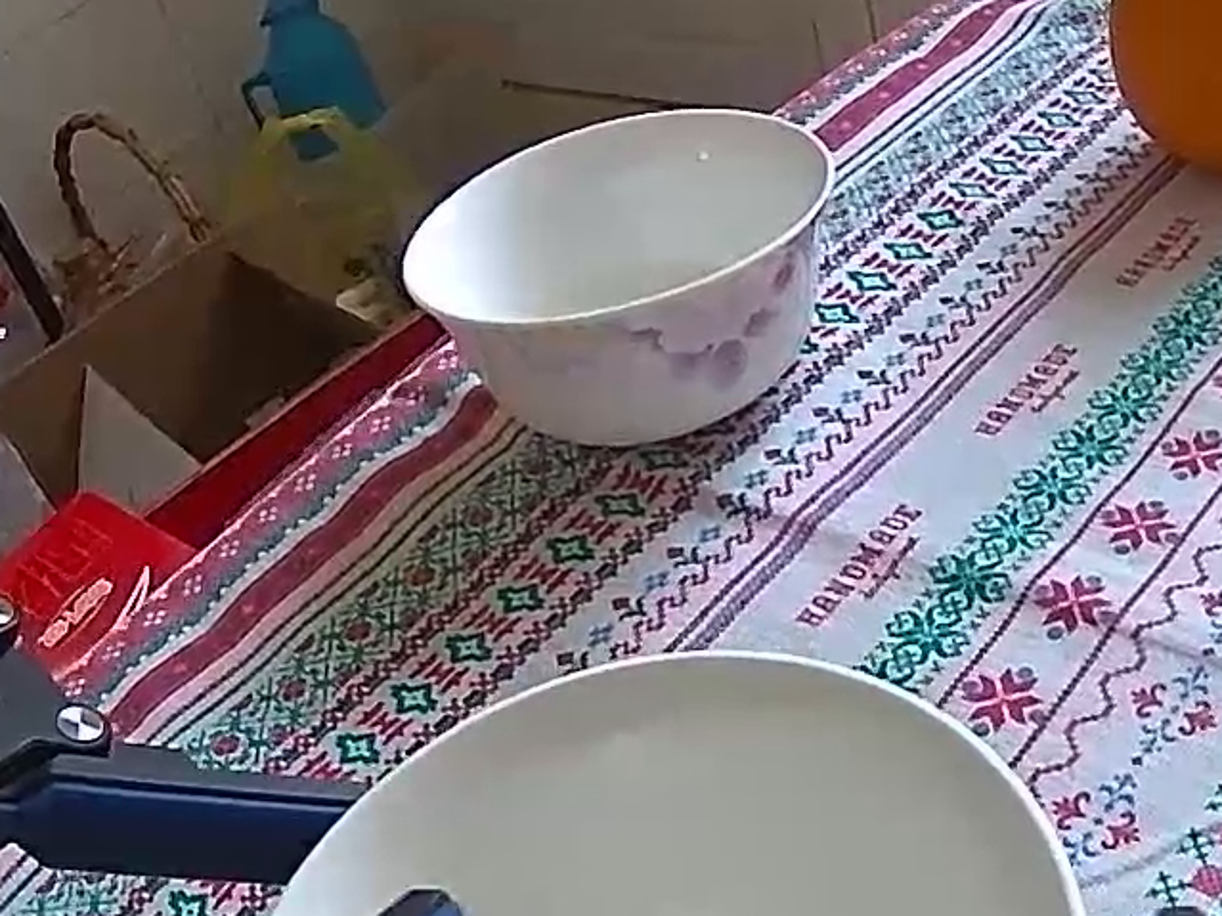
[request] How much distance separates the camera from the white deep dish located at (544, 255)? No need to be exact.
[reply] Around 39 centimetres.
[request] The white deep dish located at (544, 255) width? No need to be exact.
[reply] Around 9 centimetres.
